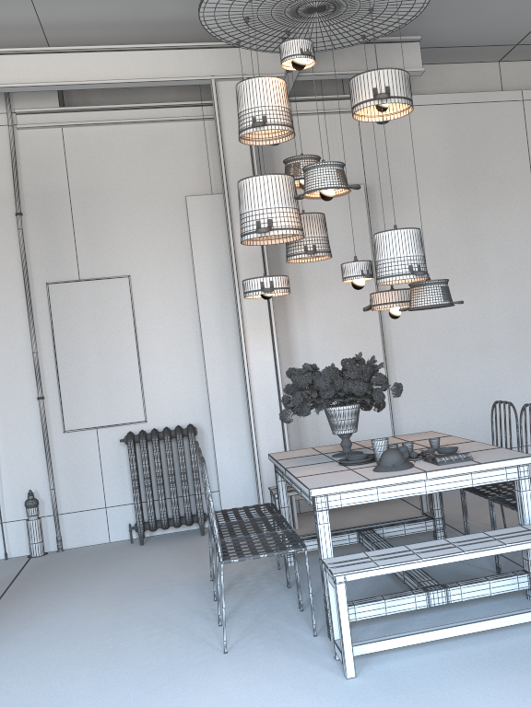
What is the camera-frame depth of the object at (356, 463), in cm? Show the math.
Edge pixels: (338, 463), (375, 460)
Real span across the view: about 22.2 cm
Apparent span = sqrt((375 - 338)^2 + (463 - 460)^2) = 37 px
Focal length: about 820 px
Distance from the camera = focal length * real span / apparent span = 820 * 22.2 / 37 = 492.0 cm
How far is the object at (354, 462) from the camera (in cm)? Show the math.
Edge pixels: (337, 462), (374, 456)
Real span across the view: about 22.3 cm
Apparent span = sqrt((374 - 337)^2 + (462 - 456)^2) = 37 px
Distance from the camera = focal length * real span / apparent span = 820 * 22.3 / 37 = 494.2 cm
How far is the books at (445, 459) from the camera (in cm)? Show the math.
Edge pixels: (423, 460), (470, 453)
Real span across the view: about 26.6 cm
Apparent span = sqrt((470 - 423)^2 + (460 - 453)^2) = 48 px
Distance from the camera = focal length * real span / apparent span = 820 * 26.6 / 48 = 454.4 cm
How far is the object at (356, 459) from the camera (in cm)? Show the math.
Edge pixels: (338, 460), (374, 457)
Real span across the view: about 21.8 cm
Apparent span = sqrt((374 - 338)^2 + (460 - 457)^2) = 36 px
Distance from the camera = focal length * real span / apparent span = 820 * 21.8 / 36 = 496.6 cm
